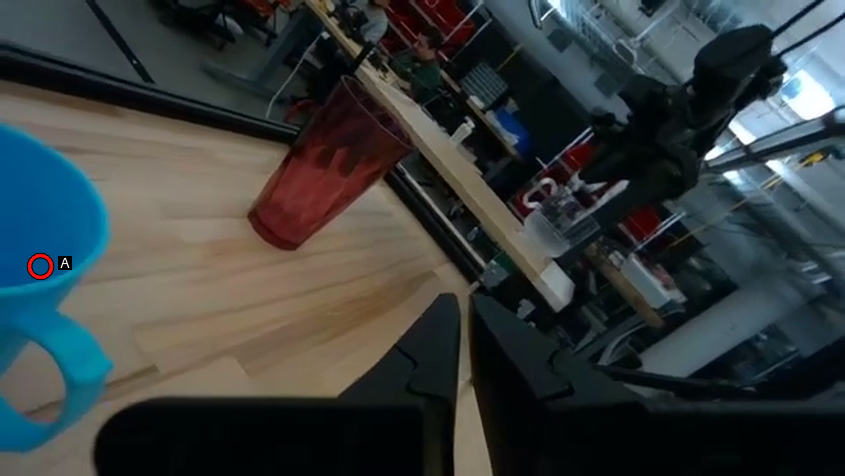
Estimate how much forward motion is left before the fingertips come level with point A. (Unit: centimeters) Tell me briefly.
6.9 cm in the pointing direction.

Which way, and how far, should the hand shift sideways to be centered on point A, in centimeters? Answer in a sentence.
It's 17.5 cm left.

